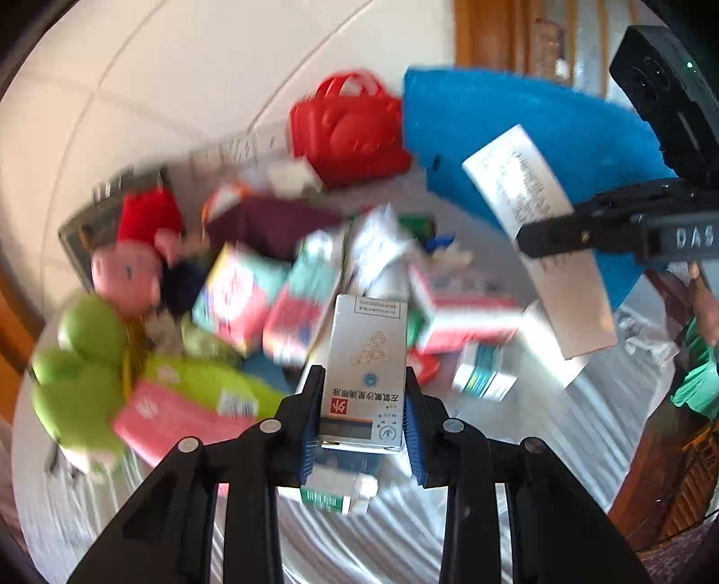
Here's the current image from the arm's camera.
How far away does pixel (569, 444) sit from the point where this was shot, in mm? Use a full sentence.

Pixel (569, 444) is at a depth of 205 mm.

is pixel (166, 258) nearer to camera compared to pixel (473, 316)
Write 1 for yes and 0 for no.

0

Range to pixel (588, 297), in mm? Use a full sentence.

The distance from the camera to pixel (588, 297) is 127 mm.

